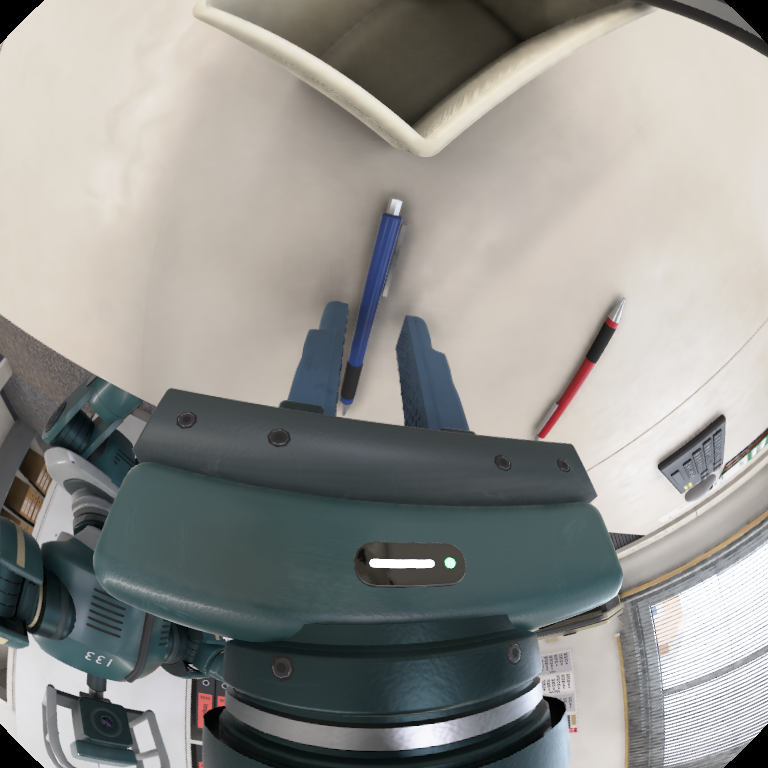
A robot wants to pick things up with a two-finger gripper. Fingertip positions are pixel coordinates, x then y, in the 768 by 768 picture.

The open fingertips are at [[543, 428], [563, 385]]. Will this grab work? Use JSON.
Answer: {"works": false, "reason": "too_narrow"}

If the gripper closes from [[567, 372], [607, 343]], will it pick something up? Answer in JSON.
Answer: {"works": false, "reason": "slips"}

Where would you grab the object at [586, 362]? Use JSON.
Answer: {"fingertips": [[560, 376], [589, 379]]}

